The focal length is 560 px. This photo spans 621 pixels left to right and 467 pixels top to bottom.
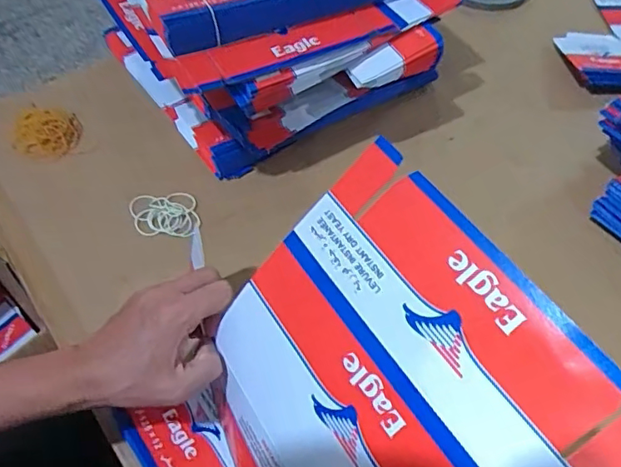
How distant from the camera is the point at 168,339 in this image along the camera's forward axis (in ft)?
1.285

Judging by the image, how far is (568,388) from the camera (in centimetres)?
28.5

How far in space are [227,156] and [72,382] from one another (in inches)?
13.66

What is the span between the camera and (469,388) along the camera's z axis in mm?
310

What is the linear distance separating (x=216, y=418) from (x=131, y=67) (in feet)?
1.713

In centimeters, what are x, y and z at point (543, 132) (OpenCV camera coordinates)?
(31.3, -13.5, 75.1)

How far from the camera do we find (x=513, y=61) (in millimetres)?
888

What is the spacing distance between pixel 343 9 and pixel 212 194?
0.260 metres

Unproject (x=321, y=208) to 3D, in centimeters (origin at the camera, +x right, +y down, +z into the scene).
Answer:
(0.8, -1.7, 37.7)

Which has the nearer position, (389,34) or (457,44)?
(389,34)

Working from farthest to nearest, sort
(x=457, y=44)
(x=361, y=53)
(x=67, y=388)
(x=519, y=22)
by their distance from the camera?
(x=519, y=22), (x=457, y=44), (x=361, y=53), (x=67, y=388)

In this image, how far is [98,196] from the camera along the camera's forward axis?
0.690m

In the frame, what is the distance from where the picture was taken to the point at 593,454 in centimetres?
27.4

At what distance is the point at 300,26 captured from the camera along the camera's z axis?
24.09 inches

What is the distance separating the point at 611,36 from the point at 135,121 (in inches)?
30.13

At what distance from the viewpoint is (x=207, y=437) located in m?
0.475

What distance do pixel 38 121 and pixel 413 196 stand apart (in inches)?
20.10

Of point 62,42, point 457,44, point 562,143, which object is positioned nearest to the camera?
point 562,143

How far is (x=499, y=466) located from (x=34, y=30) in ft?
8.242

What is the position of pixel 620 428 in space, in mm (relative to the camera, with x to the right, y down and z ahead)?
(150, 94, 271)

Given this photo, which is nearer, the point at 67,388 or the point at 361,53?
the point at 67,388

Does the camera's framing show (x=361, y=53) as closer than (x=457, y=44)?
Yes

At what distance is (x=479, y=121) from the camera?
0.761 m
